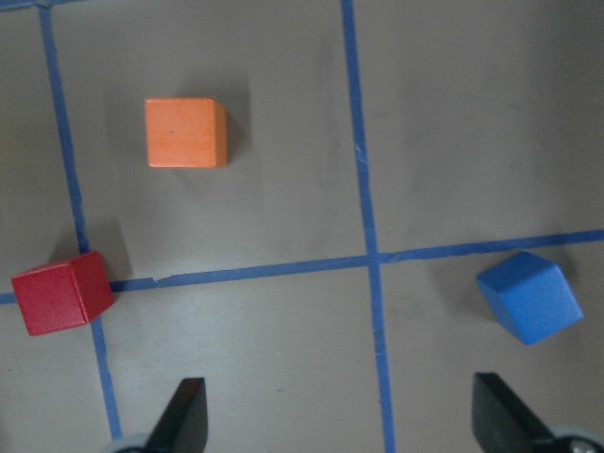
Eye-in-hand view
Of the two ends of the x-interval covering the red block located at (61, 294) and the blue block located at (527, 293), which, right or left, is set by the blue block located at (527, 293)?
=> right
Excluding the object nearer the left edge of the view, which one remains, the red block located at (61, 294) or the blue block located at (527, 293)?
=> the blue block
